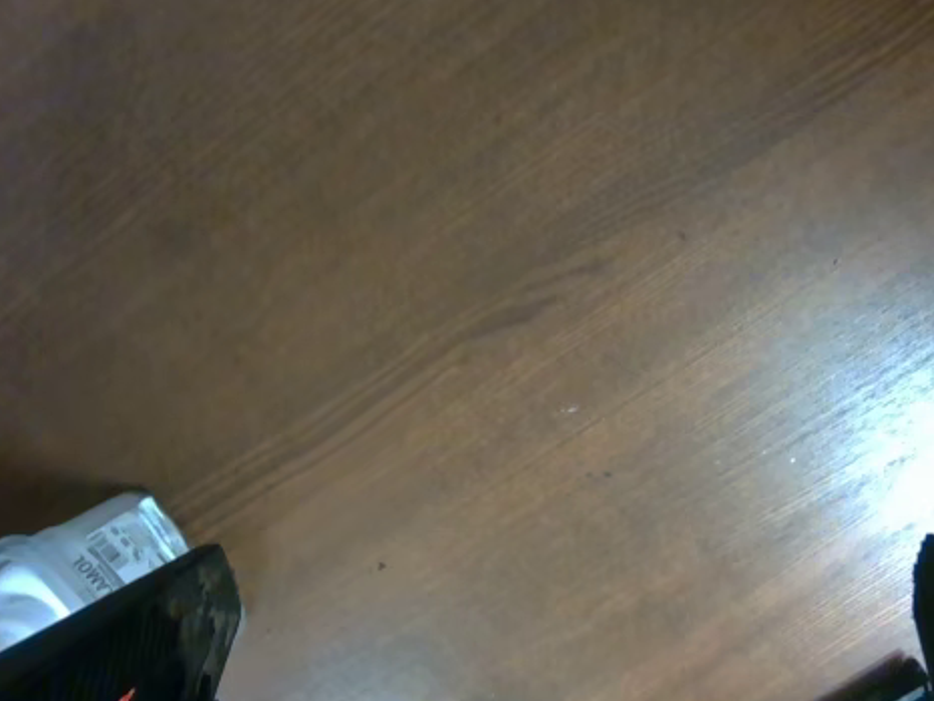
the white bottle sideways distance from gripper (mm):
left: 241
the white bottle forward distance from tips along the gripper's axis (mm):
157
